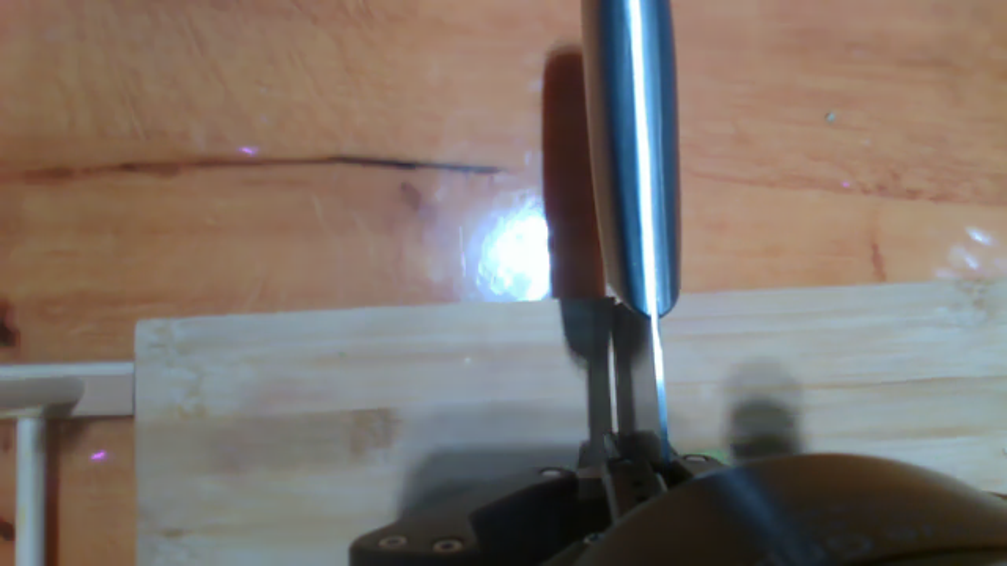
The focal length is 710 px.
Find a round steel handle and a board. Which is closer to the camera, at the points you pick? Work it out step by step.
Round steel handle: at (631, 158), depth ≈ 16.7 cm
Board: at (348, 378), depth ≈ 25.5 cm
Compare the depths: 16.7 < 25.5
Closer to the camera: round steel handle
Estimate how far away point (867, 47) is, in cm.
28.9
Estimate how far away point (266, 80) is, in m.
0.280
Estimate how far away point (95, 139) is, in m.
0.276
